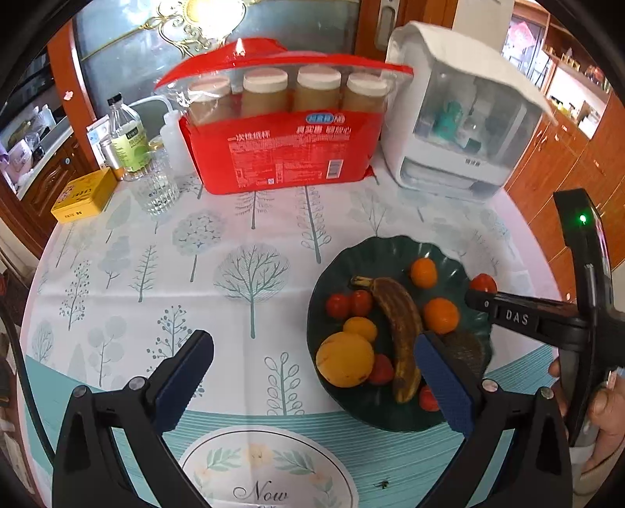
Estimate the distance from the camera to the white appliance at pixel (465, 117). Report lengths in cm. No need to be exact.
28 cm.
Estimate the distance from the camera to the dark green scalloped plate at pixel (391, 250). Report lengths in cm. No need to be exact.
30 cm.
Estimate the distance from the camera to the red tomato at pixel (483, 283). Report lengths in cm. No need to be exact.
20 cm.
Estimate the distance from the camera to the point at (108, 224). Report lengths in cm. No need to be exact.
33 cm.
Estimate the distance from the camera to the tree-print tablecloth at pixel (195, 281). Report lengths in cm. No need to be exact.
29 cm.
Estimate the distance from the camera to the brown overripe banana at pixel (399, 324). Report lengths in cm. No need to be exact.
23 cm.
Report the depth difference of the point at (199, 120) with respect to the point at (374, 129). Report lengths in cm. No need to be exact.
-7 cm.
